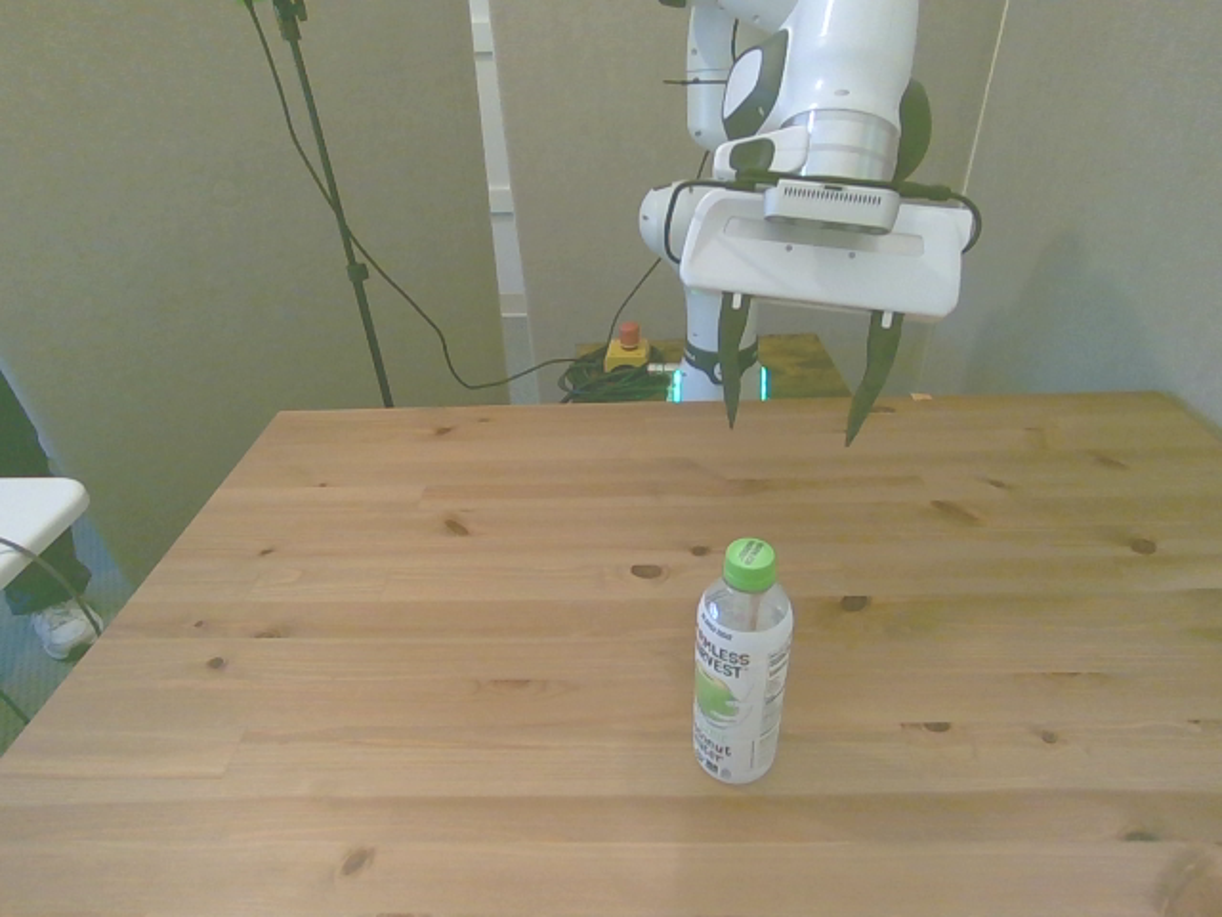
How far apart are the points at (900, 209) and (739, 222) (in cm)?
11.3
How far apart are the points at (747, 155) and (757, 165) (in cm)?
1.0
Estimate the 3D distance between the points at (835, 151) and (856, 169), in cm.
1.9
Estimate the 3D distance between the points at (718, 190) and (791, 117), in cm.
7.2
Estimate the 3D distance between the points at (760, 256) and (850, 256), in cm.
6.4
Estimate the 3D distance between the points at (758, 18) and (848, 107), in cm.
29.9
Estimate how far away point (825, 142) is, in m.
0.520
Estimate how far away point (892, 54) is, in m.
0.518
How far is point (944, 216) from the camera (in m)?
0.531
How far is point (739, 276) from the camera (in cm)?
55.7
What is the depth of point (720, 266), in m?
0.559
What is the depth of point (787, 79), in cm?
56.2
